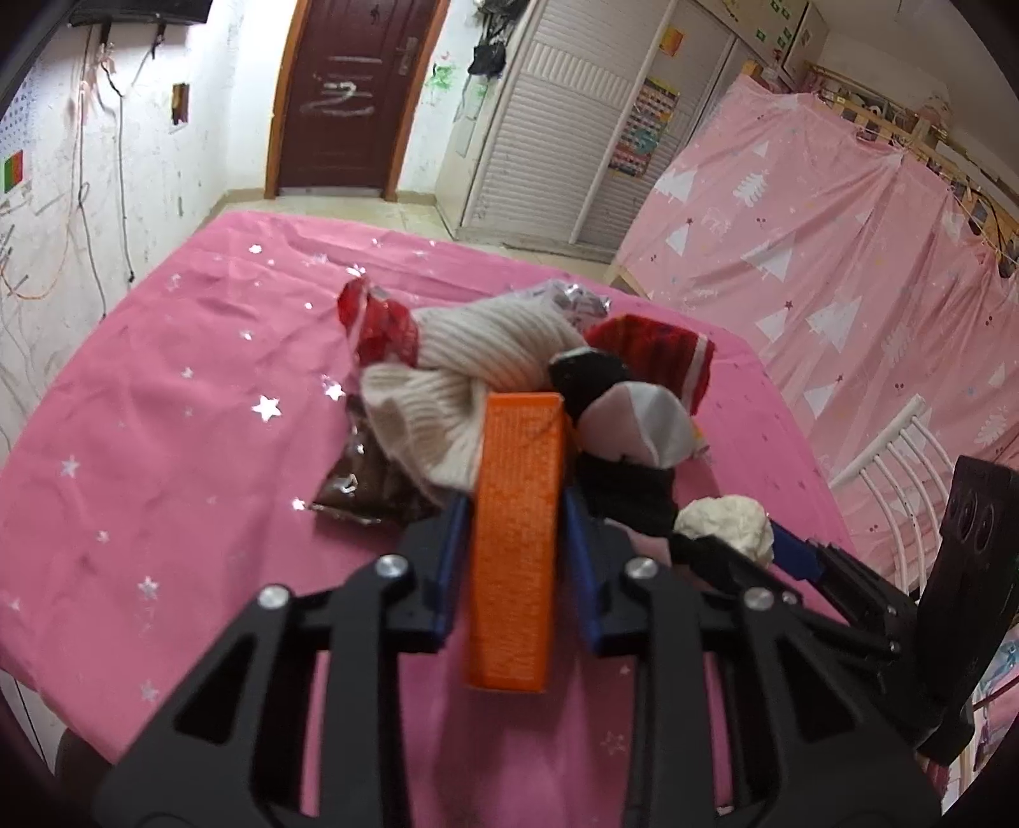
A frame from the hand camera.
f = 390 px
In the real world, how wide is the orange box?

2.3 centimetres

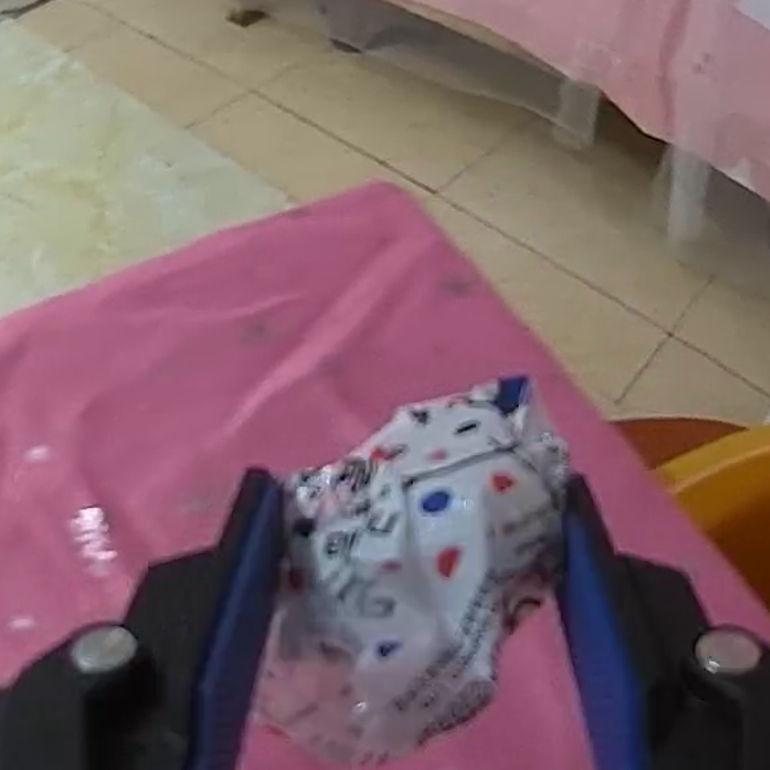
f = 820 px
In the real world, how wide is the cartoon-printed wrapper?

3.6 centimetres

